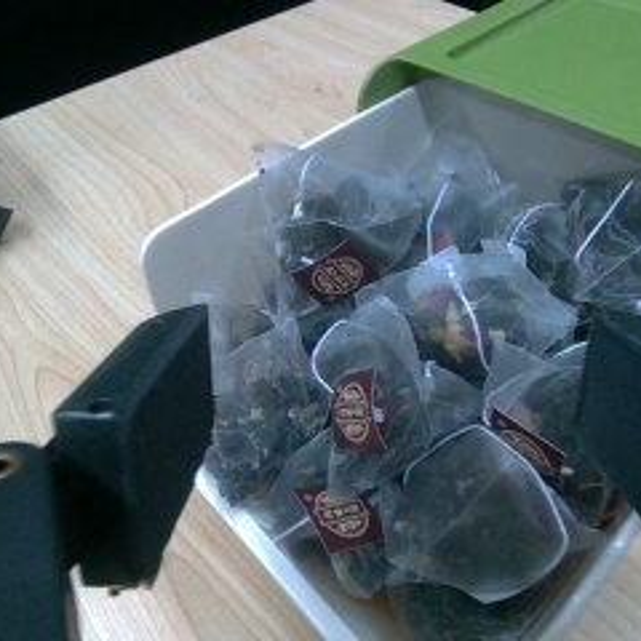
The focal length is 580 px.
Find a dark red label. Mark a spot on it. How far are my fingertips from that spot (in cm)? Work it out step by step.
Where the fingertips would meet: at (384, 353), depth ≈ 11.2 cm
Dark red label: at (345, 519), depth ≈ 14.8 cm
Forward = object depth - fingertip depth = 14.8 - 11.2 = 3.6 cm
Right of the fingertips ≈ -0.7 cm
Down from the fingertips ≈ 4.4 cm
Distance = √(forward² + right² + down²) = √(3.6² + (-0.7)² + 4.4²) = 5.7 cm
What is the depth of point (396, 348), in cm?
14.8
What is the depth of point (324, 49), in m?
0.50
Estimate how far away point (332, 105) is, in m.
0.43
